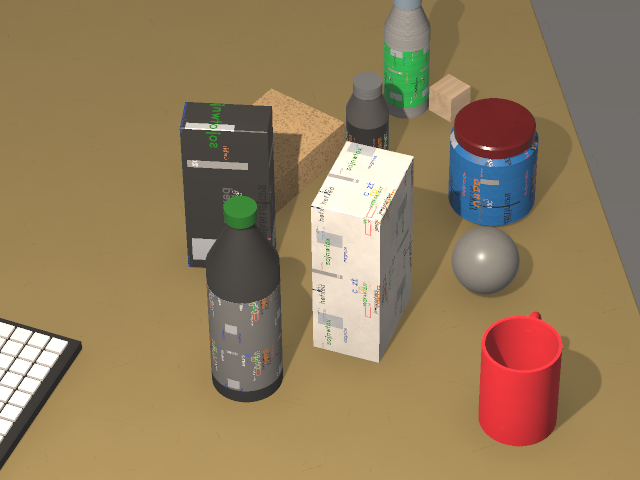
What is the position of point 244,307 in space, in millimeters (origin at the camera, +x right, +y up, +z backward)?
(-69, -61, -2250)

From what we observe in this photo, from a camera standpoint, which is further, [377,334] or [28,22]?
[28,22]

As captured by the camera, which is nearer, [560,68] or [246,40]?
[246,40]

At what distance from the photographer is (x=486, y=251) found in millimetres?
2394

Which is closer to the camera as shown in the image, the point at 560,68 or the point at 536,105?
the point at 536,105

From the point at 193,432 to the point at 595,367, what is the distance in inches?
15.34

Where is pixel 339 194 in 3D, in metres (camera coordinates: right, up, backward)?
(0.018, 0.042, -2.274)

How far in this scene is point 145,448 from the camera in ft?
7.519

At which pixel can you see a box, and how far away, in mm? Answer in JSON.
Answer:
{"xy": [225, 169], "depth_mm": 2380}

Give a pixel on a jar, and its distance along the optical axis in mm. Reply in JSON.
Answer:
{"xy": [493, 162], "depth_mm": 2451}

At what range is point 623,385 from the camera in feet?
7.695

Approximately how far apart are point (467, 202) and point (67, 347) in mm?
434

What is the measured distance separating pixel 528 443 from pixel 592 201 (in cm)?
35.0

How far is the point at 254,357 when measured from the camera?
2.295 m

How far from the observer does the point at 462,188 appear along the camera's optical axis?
8.165ft

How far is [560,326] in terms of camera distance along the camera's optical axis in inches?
94.68

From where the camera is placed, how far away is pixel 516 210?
2498 millimetres

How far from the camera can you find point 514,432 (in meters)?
2.277

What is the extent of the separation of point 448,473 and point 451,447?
0.107 feet
